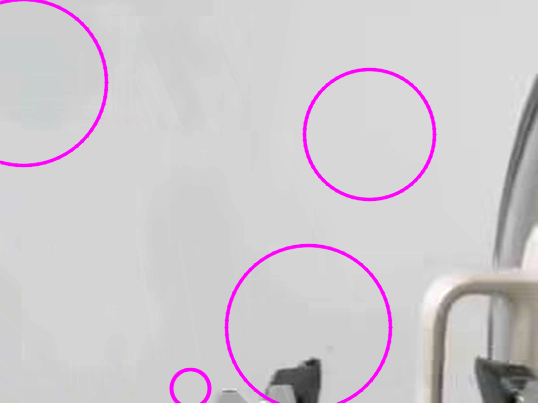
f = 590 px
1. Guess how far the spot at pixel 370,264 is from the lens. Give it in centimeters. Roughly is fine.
That's 55 cm.
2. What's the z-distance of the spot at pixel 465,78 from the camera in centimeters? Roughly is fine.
The spot at pixel 465,78 sits about 54 cm away.
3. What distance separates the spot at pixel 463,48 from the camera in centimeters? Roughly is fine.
I'd estimate 54 cm.
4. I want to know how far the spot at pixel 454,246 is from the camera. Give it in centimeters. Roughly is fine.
53 cm.
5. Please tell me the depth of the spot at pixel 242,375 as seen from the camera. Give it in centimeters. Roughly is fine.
56 cm, roughly.
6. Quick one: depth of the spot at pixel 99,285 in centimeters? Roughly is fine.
58 cm.
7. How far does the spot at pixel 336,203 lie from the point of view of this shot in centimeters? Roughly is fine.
I'd estimate 55 cm.
